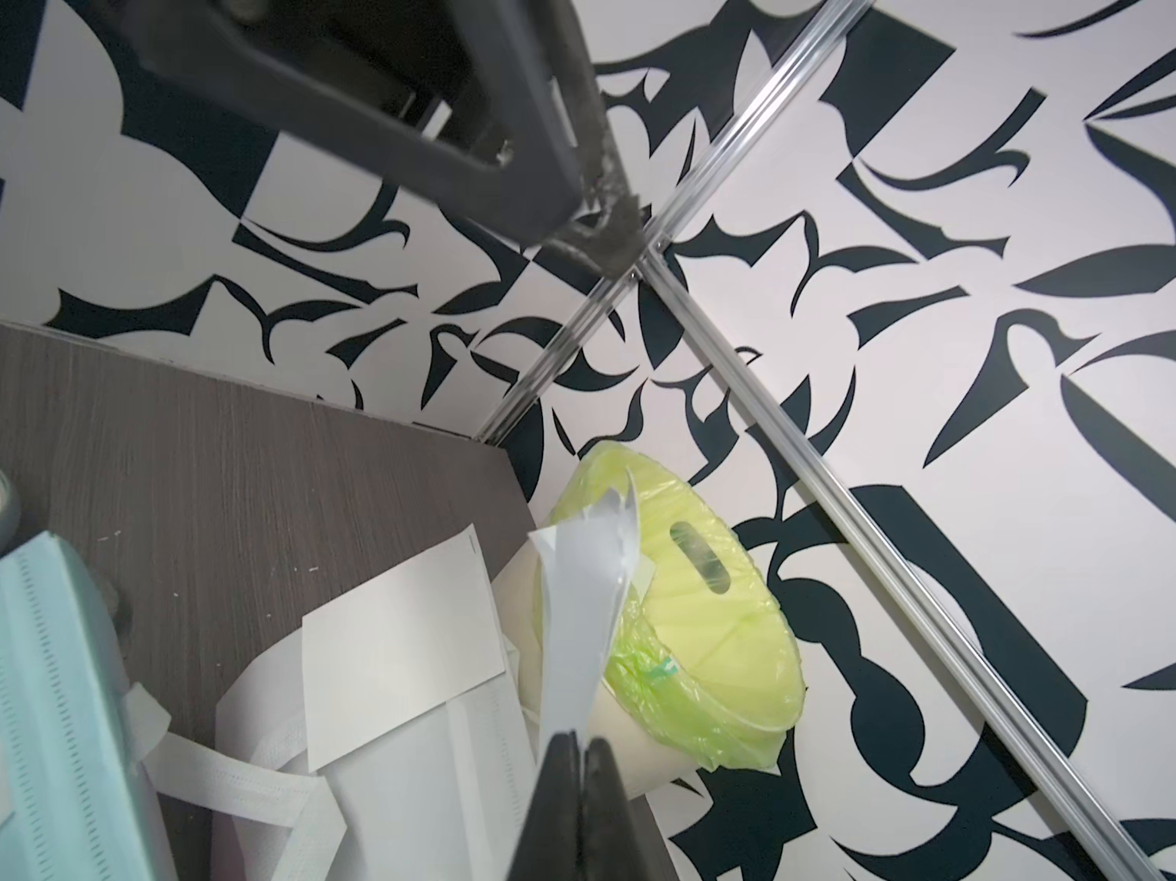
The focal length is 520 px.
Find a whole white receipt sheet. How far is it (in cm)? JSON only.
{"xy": [401, 642], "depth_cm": 30.3}
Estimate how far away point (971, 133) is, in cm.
55.9
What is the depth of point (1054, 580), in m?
0.471
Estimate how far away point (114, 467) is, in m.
0.467
